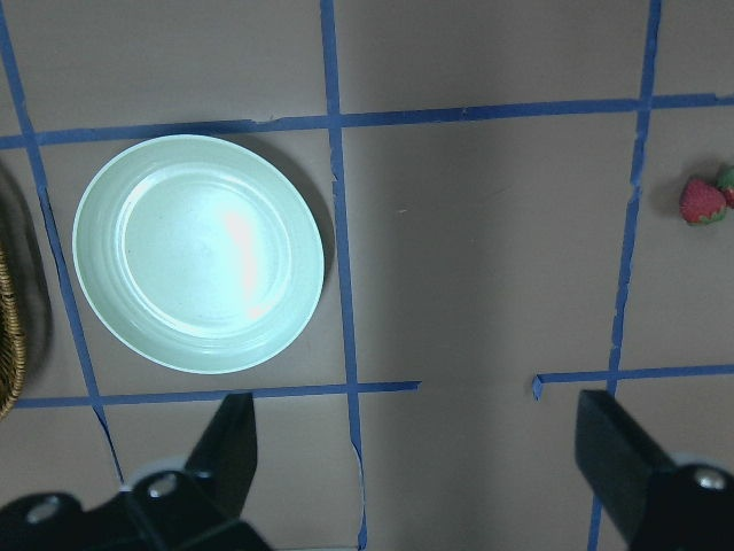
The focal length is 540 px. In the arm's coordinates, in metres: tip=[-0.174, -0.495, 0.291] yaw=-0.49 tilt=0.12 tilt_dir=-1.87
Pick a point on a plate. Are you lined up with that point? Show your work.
Plate: at (200, 251)
Where the gripper would land: (389, 209)
Gap right in the image ≈ -0.155 m
Gap up in the image ≈ -0.032 m
Image right, in the arm's axes = (cos(yaw), sin(yaw)) = (cos(-0.49), sin(-0.49)) = (0.882, -0.471)
Image up, in the arm's axes = (-sin(yaw), cos(yaw)) = (0.471, 0.882)
Move = gap right * image right + gap up * image up = -0.155 * (0.882, -0.471) + (-0.032) * (0.471, 0.882) = (-0.152, 0.045) m
New position = tip + move = (-0.174, -0.495) + (-0.152, 0.045) = (-0.326, -0.450) m
Length of the move = sqrt((-0.152)^2 + 0.045^2) = 0.159 m
Lined up (within 0.02 m)? 0.159 >= 0.02, so no
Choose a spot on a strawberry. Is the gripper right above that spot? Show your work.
Strawberry: at (702, 203)
Where the gripper would land: (389, 209)
Gap right in the image ≈ 0.240 m
Gap up in the image ≈ 0.005 m
Image right, in the arm's axes = (cos(yaw), sin(yaw)) = (cos(-0.49), sin(-0.49)) = (0.882, -0.471)
Image up, in the arm's axes = (-sin(yaw), cos(yaw)) = (0.471, 0.882)
Move = gap right * image right + gap up * image up = 0.240 * (0.882, -0.471) + 0.005 * (0.471, 0.882) = (0.214, -0.109) m
New position = tip + move = (-0.174, -0.495) + (0.214, -0.109) = (0.040, -0.604) m
Length of the move = sqrt(0.214^2 + (-0.109)^2) = 0.240 m
Lined up (within 0.02 m)? 0.240 >= 0.02, so no
